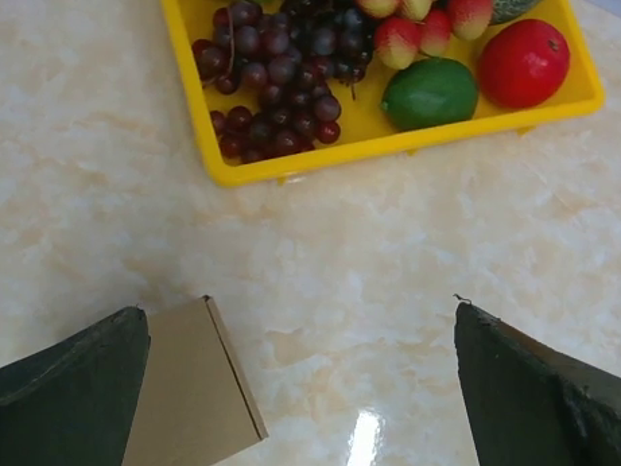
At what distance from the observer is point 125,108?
0.42 metres

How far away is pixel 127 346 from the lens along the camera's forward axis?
0.424ft

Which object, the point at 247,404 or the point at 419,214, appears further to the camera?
the point at 419,214

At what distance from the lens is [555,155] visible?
0.54 m

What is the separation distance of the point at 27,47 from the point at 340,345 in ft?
1.14

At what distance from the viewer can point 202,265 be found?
412mm

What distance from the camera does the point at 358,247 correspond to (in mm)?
454

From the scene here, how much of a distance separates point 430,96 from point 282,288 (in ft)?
0.65

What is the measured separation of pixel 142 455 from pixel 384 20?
0.36 meters

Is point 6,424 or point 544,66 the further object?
point 544,66

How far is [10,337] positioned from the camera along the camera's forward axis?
36.2 centimetres

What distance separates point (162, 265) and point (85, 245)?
0.06 meters

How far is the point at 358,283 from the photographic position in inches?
17.56

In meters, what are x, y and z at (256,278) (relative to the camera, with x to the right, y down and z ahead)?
(-0.044, 0.036, 0.422)

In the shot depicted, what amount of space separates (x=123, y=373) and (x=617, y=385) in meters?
0.10

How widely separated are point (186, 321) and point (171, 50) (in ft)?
0.79

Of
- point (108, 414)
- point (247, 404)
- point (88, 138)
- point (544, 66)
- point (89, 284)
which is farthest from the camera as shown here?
point (544, 66)

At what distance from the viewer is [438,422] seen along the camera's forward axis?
1.433 ft

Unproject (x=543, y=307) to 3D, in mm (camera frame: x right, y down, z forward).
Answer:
(217, 70, 492)

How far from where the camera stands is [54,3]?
429 millimetres

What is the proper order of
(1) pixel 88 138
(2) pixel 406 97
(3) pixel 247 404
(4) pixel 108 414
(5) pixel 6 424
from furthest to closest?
1. (2) pixel 406 97
2. (1) pixel 88 138
3. (3) pixel 247 404
4. (4) pixel 108 414
5. (5) pixel 6 424

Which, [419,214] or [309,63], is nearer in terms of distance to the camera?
[309,63]

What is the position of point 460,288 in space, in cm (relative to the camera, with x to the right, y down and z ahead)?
(13.3, 5.0, 47.2)
